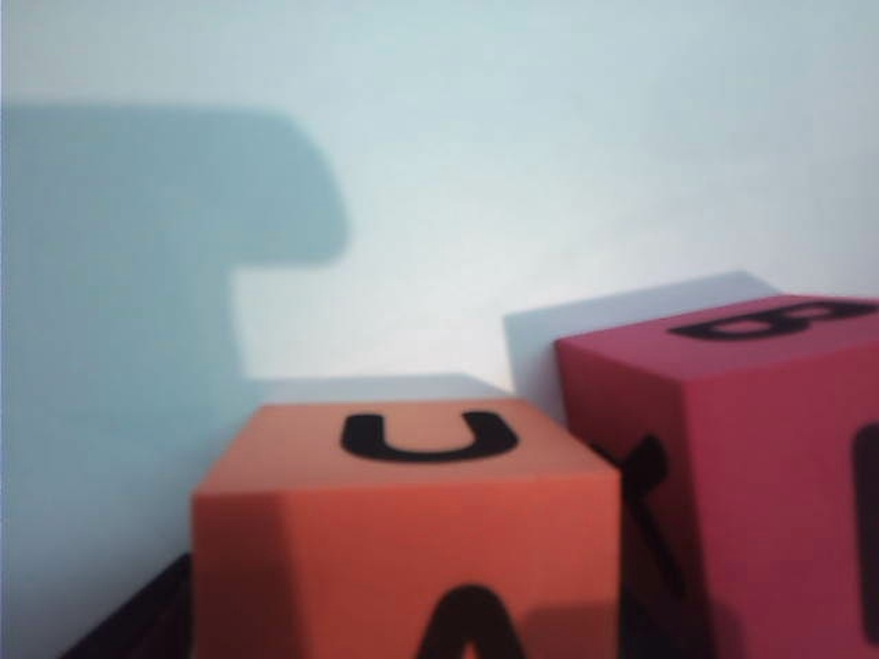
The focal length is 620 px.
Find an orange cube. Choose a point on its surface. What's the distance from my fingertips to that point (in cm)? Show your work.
Where the fingertips would meet: pixel (390, 581), depth ≈ 9.5 cm
Orange cube: pixel (377, 529), depth ≈ 7.5 cm
Ahead = object depth − fingertip depth = 7.5 − 9.5 = -2.0 cm
Right of the fingertips ≈ 0.0 cm
Down from the fingertips ≈ -1.4 cm
Distance = √(ahead² + right² + down²) = √((-2.0)² + 0.0² + (-1.4)²) = 2.4 cm
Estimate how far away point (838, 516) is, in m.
0.084
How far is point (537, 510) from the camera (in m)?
0.078
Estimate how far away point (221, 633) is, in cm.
7.4
